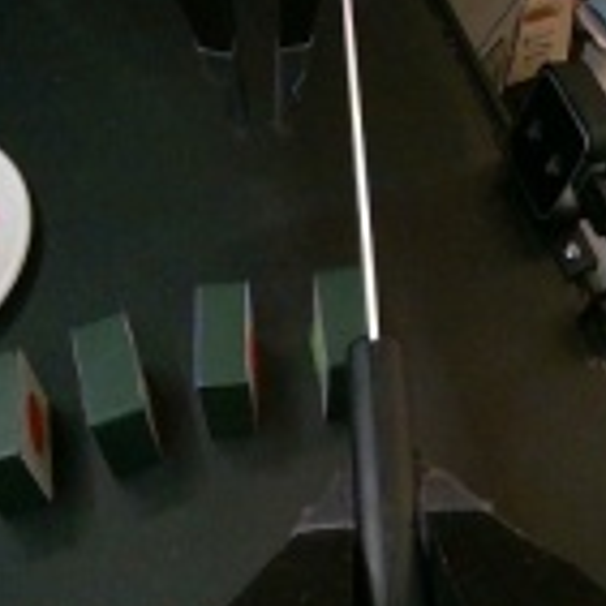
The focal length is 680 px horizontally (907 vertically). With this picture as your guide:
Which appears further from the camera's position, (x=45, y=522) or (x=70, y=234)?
(x=70, y=234)

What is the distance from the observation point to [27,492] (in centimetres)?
26.0

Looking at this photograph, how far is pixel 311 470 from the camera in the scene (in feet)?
0.893

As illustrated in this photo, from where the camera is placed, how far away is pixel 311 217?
325mm

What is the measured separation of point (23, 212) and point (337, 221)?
142mm

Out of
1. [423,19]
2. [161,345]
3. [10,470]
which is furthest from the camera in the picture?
[423,19]

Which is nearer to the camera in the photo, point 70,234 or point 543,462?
point 543,462

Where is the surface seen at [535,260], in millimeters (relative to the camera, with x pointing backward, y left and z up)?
(-310, -109, 15)

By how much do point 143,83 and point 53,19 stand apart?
61mm

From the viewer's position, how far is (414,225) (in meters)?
0.320

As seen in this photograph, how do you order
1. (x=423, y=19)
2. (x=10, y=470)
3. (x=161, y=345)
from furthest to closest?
1. (x=423, y=19)
2. (x=161, y=345)
3. (x=10, y=470)

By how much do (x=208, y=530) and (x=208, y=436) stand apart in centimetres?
3.0

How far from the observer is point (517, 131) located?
0.308 metres

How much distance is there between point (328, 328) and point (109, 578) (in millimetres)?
109

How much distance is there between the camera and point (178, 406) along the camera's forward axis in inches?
11.26

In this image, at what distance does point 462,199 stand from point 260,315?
10.7cm

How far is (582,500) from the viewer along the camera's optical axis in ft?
0.856

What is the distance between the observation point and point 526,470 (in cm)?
26.7

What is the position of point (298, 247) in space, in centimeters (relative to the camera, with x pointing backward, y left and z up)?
(-31.8, 0.1, 1.9)

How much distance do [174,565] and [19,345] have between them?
0.103m

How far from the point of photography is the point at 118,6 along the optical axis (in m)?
0.385

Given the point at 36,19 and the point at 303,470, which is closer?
the point at 303,470

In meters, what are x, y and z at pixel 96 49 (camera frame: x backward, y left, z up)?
(-0.373, 0.106, 0.097)
